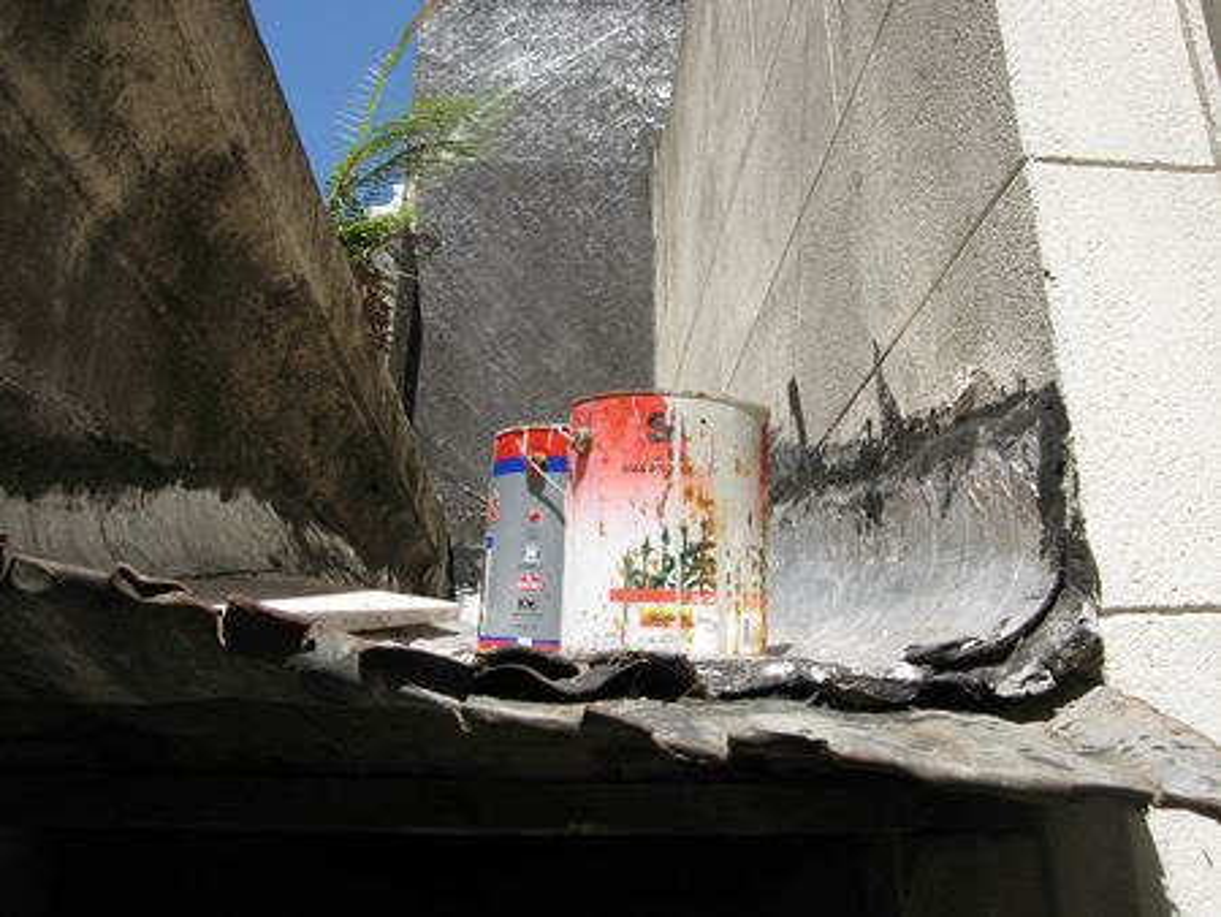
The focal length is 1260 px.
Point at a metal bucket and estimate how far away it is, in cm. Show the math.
Pixel: (666, 524)
Edges: (666, 394), (666, 649)
Size in the image = 649 - 394 = 255 px
True size ≈ 21.2 cm
Distance from the camera = focal length · true size / size in the image = 1260 · 21.2 / 255 = 104.8 cm
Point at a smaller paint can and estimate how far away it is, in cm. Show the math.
Pixel: (525, 538)
Edges: (516, 644), (533, 427)
Size in the image = √((533 - 516)² + (644 - 427)²) = 218 px
True size ≈ 22.0 cm
Distance from the camera = focal length · true size / size in the image = 1260 · 22.0 / 218 = 127.2 cm
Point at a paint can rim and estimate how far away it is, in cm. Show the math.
Pixel: (674, 394)
Edges: (576, 400), (769, 411)
Size in the image = √((769 - 576)² + (411 - 400)²) = 193 px
True size ≈ 16.8 cm
Distance from the camera = focal length · true size / size in the image = 1260 · 16.8 / 193 = 109.7 cm
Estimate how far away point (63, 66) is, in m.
0.965
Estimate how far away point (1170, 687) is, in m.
0.848
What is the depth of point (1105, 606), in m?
0.855
